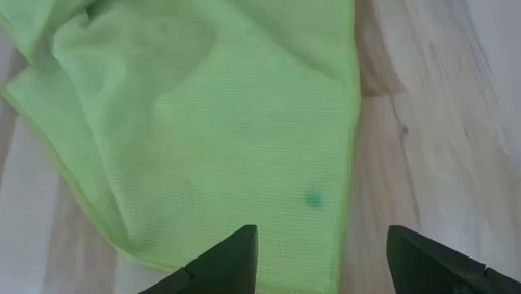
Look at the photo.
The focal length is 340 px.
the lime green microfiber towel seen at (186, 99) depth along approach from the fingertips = 12.3 centimeters
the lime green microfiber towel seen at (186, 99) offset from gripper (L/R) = left by 7.7 centimeters
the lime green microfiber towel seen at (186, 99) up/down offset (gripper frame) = up by 2.8 centimeters
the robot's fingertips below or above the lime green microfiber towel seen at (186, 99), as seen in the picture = below
